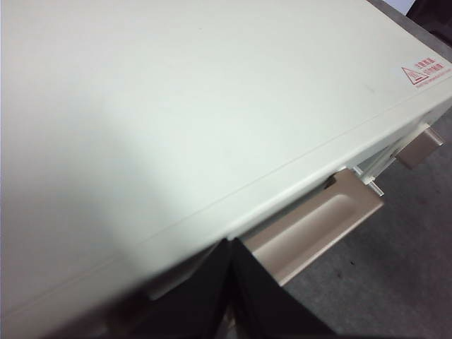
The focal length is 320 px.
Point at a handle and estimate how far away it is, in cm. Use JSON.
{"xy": [294, 240], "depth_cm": 13.9}
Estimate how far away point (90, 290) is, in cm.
10.1
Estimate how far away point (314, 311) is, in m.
0.319
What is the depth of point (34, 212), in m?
0.112
